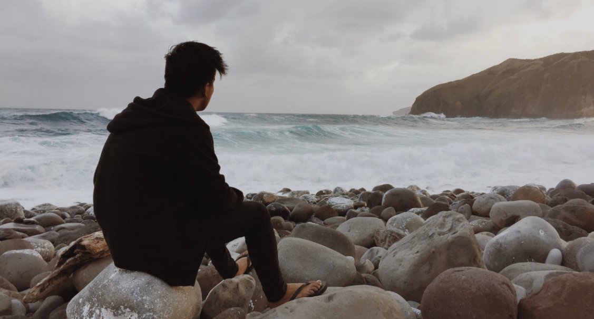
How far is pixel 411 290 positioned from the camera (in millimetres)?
2736

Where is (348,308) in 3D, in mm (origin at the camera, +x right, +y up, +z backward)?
(255, -744, -1891)

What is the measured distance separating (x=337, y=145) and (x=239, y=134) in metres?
5.24

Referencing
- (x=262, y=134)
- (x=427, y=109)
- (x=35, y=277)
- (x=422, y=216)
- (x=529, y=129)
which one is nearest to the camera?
(x=35, y=277)

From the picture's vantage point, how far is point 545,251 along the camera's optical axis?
9.92ft

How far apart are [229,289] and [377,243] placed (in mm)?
2154

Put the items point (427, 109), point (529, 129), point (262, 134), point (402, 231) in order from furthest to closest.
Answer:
point (427, 109) → point (529, 129) → point (262, 134) → point (402, 231)

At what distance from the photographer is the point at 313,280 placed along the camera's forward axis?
2533 millimetres

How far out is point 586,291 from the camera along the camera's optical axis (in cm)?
185

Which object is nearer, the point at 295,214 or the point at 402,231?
the point at 402,231

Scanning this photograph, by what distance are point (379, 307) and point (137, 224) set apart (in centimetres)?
126

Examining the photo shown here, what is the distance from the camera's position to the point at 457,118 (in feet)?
169

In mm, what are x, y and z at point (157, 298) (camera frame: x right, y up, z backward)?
(-702, -699, -1906)

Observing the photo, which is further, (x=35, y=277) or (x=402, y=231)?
(x=402, y=231)

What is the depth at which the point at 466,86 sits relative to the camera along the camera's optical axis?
65.8 meters

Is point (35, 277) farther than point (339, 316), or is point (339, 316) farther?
point (35, 277)

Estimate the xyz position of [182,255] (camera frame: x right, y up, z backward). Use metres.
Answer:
(-0.56, -0.47, -1.85)

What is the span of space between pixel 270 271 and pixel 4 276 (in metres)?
2.68

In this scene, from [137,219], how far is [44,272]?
7.39 feet

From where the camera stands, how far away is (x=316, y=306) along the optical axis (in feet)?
6.29

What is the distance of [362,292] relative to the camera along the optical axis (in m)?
1.99

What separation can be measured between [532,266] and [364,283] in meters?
1.21

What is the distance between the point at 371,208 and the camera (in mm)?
6715
